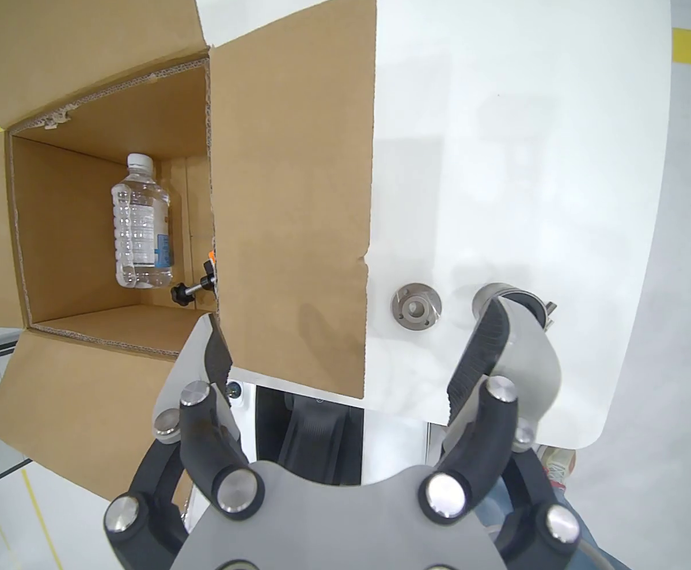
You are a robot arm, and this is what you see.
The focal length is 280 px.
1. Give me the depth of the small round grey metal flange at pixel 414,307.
~32.2 cm
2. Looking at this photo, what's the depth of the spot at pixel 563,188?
~27.7 cm
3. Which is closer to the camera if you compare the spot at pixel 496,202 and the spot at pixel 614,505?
the spot at pixel 496,202
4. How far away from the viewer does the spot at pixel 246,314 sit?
~21.1 cm
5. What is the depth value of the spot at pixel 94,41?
~19.9 cm
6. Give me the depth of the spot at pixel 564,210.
~27.9 cm
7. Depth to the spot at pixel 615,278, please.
~27.3 cm
